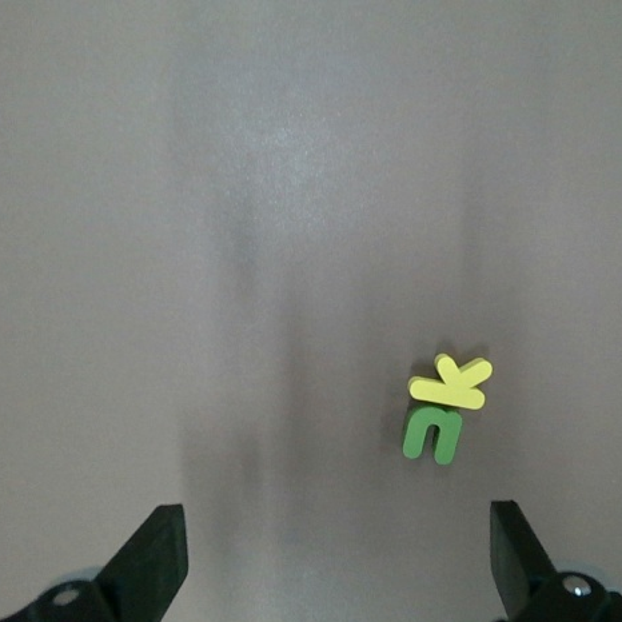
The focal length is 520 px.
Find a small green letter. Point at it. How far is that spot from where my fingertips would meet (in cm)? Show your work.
Where the fingertips would meet: pixel (338, 510), depth ≈ 16.4 cm
Small green letter: pixel (425, 417), depth ≈ 22.3 cm
Ahead = object depth − fingertip depth = 22.3 − 16.4 = 5.9 cm
Right of the fingertips ≈ 3.4 cm
Down from the fingertips ≈ -1.9 cm
Total distance = √(ahead² + right² + down²) = √(5.9² + 3.4² + (-1.9)²) = 7.1 cm
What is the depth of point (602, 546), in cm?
24.6
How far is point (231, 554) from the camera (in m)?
0.23
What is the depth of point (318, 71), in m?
0.21
